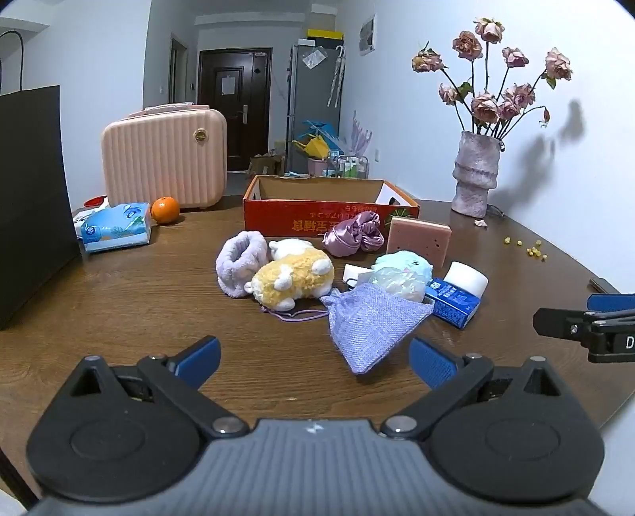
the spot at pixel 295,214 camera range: 52.4 centimetres.
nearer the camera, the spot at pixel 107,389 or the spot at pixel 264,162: The spot at pixel 107,389.
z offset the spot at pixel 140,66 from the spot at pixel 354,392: 167.9 centimetres.
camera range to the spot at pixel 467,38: 45.8 centimetres.
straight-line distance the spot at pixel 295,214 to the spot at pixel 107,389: 47.9 centimetres.
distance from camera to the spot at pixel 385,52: 166.6 centimetres.
